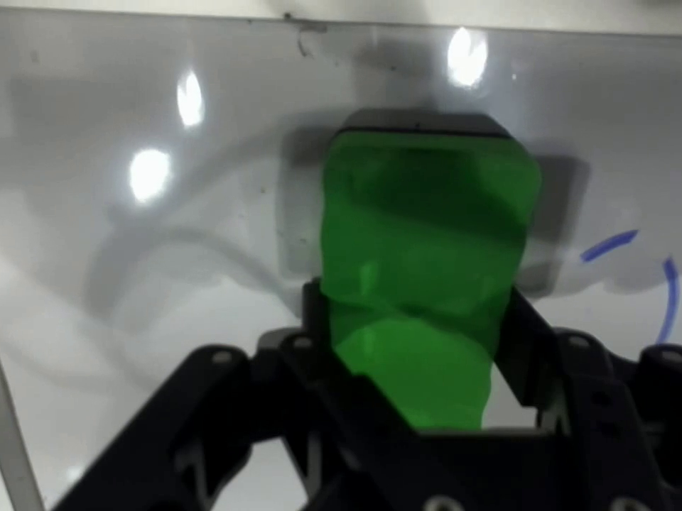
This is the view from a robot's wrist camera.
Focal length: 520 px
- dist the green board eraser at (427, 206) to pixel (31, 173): 0.113 metres
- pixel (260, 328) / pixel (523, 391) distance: 0.084 metres
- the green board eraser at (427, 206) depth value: 0.137 metres
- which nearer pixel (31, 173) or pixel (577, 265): Pixel (31, 173)
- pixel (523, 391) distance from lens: 0.140 metres
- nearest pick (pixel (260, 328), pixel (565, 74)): Pixel (565, 74)
